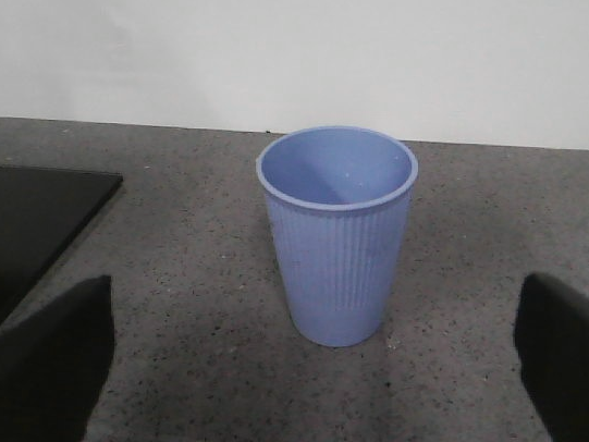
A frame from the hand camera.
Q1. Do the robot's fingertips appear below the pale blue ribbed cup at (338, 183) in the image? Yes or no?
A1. Yes

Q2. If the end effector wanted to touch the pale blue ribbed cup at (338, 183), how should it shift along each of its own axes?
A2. 12 mm to the right, 49 mm down and 197 mm forward

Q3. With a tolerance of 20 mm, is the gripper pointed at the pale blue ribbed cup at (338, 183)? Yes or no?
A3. No

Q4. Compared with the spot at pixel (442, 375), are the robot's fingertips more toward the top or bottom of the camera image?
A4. Top

